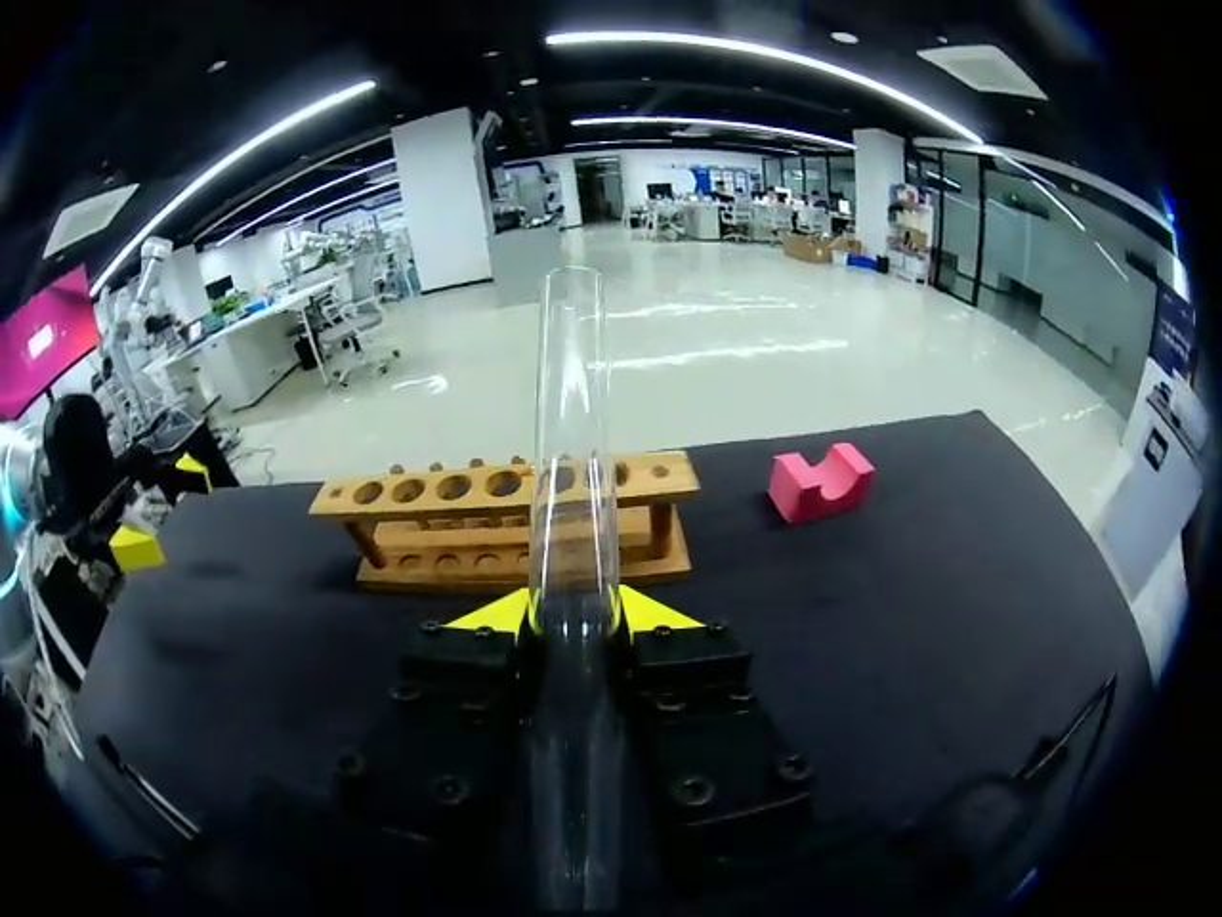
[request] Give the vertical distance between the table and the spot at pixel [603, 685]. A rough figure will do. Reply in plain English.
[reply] The spot at pixel [603, 685] is 13 cm above the table.
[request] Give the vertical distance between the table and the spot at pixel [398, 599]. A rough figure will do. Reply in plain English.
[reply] Measured up from the table, the spot at pixel [398, 599] is at 0 cm.
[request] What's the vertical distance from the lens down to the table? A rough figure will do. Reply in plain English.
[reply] The camera is 22 cm above the table.
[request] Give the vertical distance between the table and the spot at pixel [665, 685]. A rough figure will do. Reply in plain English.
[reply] The spot at pixel [665, 685] is 14 cm above the table.
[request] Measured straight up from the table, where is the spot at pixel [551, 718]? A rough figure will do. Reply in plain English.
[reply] Measured up from the table, the spot at pixel [551, 718] is at 13 cm.
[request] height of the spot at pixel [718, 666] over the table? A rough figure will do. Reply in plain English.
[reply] The spot at pixel [718, 666] is 15 cm above the table.
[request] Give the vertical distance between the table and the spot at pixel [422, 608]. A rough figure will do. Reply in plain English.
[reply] Relative to the table, the height of the spot at pixel [422, 608] is 0 cm.
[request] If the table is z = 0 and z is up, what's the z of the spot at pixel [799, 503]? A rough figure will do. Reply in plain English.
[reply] The spot at pixel [799, 503] is 2 cm above the table.
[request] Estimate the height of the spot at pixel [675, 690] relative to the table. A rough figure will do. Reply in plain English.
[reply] The spot at pixel [675, 690] is 14 cm above the table.
